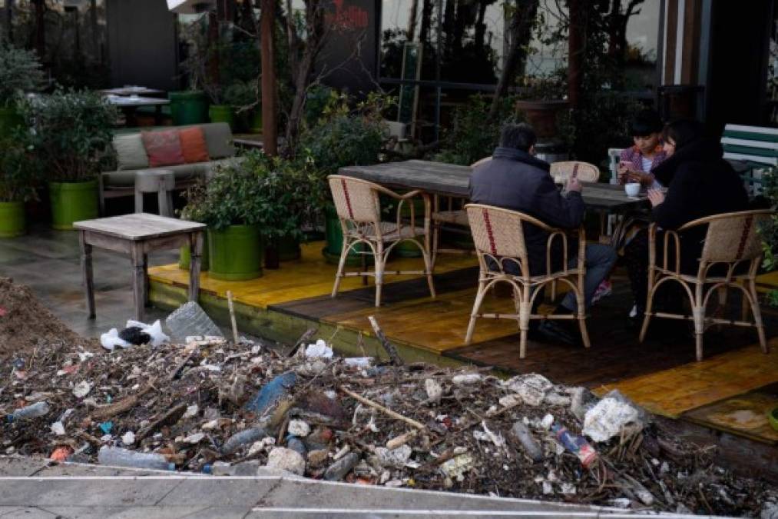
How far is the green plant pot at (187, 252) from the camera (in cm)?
904.7
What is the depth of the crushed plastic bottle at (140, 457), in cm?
509.0
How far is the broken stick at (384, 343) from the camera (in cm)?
598.4
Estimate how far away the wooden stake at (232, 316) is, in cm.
644.9
